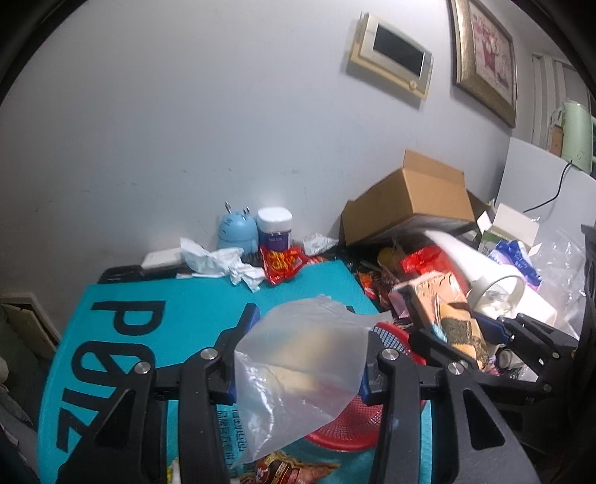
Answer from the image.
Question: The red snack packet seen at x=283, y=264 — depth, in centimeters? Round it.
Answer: 43 centimeters.

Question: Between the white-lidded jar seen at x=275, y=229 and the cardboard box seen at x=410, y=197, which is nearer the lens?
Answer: The cardboard box.

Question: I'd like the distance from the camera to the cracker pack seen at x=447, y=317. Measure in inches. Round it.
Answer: 5 inches.

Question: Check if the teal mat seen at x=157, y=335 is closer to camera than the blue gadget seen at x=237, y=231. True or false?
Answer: True.

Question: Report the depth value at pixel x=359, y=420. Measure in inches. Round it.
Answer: 8 inches.

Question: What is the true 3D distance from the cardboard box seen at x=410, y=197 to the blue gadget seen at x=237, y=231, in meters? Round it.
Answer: 0.32 meters.

